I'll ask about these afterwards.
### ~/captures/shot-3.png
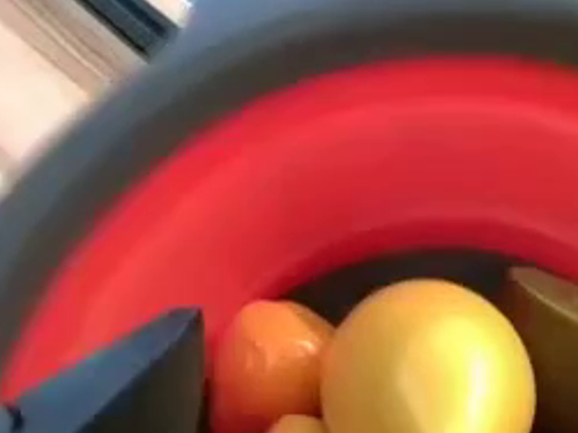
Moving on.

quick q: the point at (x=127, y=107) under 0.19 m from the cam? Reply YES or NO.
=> YES
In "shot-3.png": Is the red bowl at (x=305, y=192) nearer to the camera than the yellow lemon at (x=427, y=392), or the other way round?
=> the yellow lemon
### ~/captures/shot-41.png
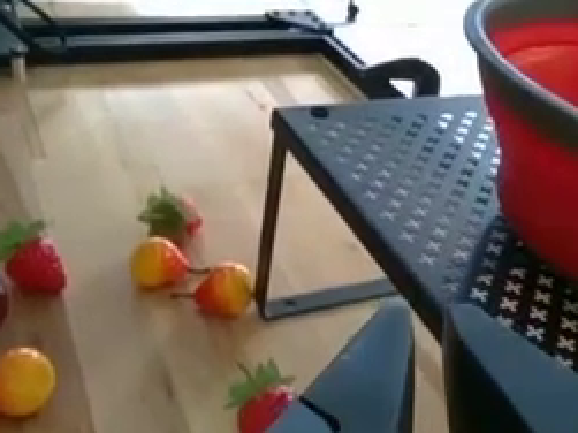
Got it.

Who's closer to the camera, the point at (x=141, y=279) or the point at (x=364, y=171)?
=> the point at (x=364, y=171)
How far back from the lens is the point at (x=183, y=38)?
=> 0.781 m
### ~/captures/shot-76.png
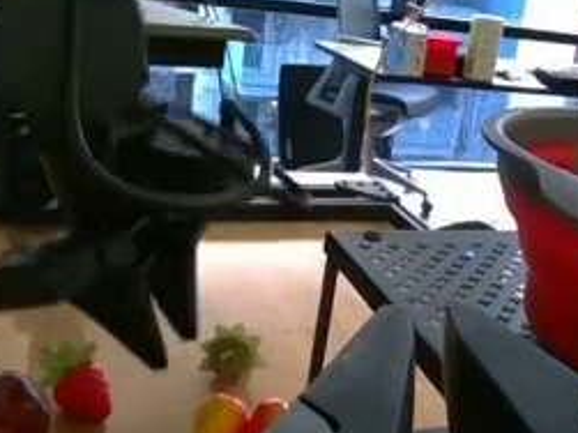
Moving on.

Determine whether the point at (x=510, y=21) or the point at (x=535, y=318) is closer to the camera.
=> the point at (x=535, y=318)
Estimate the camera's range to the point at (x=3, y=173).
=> 0.762 m
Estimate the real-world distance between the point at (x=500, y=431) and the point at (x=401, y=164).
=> 3.584 m
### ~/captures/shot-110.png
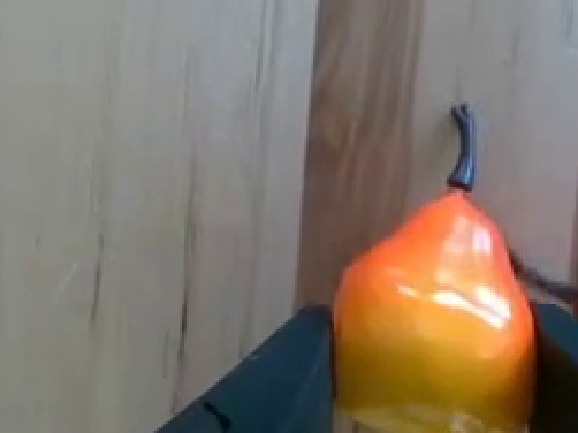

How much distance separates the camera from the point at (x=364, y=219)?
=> 0.118 m
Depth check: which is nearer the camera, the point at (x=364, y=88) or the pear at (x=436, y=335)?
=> the pear at (x=436, y=335)
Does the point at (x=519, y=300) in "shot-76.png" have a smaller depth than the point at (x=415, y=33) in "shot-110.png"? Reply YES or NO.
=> NO
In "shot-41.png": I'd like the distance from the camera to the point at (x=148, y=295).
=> 0.462 m
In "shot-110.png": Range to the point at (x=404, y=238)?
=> 0.100 m
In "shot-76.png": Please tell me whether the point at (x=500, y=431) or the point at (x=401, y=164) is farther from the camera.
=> the point at (x=401, y=164)
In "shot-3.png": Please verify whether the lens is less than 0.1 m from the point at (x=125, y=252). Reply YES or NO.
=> NO
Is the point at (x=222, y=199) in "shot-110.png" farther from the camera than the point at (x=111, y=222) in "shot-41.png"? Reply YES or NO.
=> NO
